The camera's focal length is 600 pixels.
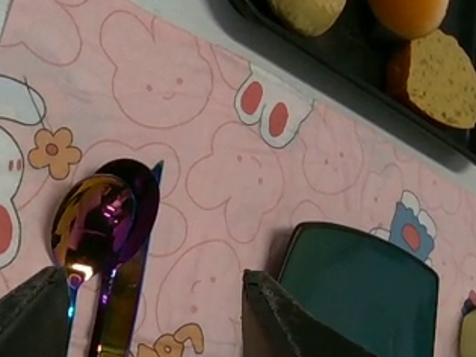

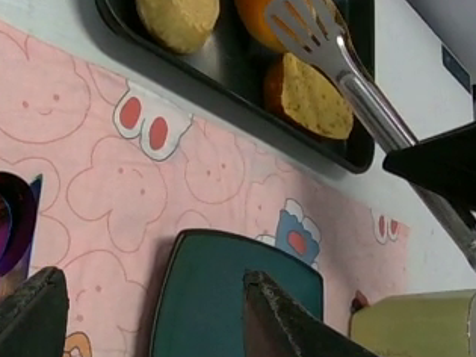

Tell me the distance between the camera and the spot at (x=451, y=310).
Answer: approximately 0.495m
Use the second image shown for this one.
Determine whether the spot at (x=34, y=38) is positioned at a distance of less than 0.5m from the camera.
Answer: yes
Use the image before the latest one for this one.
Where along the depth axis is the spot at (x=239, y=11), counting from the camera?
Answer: approximately 0.365m
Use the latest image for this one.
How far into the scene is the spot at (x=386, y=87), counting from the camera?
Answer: approximately 0.707m
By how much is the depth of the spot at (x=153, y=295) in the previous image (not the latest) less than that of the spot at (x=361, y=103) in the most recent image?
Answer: 0.149m
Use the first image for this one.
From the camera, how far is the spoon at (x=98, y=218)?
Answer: approximately 0.266m
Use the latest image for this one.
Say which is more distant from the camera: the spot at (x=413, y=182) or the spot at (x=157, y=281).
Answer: the spot at (x=413, y=182)
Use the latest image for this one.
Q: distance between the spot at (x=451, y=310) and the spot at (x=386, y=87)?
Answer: approximately 0.299m
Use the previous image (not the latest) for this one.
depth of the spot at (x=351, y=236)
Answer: approximately 0.403m
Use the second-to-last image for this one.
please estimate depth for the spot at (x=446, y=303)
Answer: approximately 0.520m
